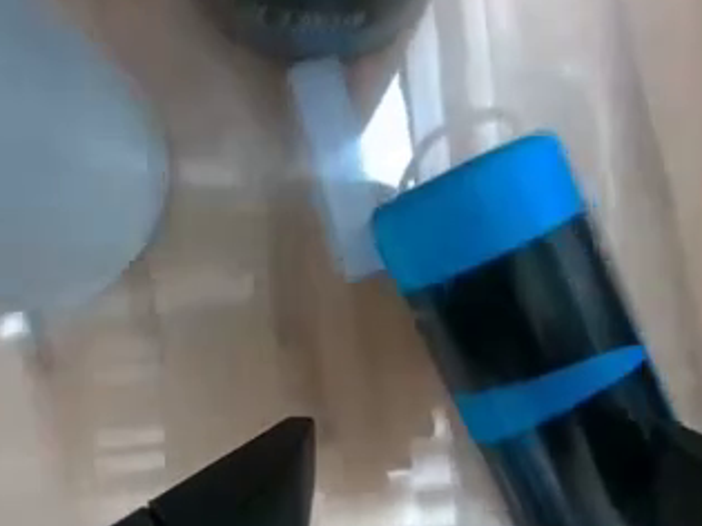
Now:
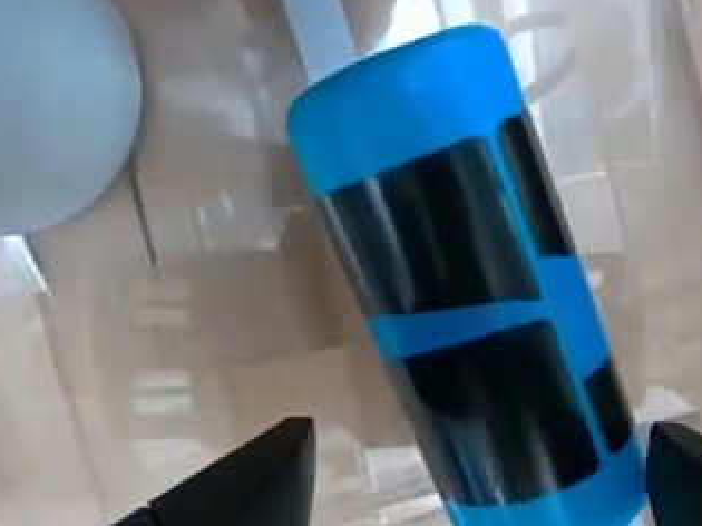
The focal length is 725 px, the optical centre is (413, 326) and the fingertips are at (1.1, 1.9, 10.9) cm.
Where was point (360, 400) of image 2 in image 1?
[343, 462]
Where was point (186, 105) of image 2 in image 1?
[200, 197]
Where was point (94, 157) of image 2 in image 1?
[115, 248]
